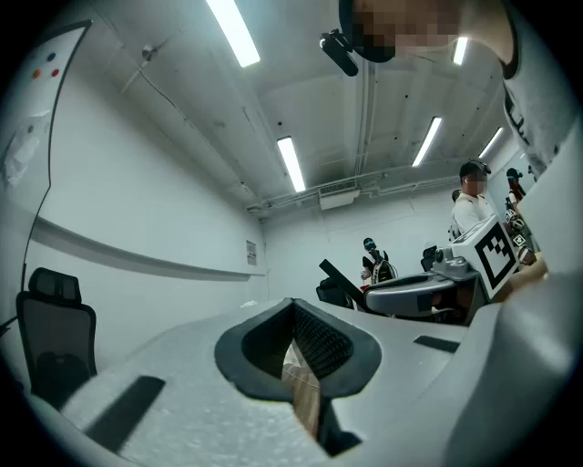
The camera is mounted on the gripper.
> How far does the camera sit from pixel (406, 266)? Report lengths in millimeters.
2673 mm
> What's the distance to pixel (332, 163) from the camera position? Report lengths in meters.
2.407 m
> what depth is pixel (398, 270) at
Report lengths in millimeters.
2702 mm
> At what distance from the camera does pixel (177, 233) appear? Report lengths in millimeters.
1195 mm
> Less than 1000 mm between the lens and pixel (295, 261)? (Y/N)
N
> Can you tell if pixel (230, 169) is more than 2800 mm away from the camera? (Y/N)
N
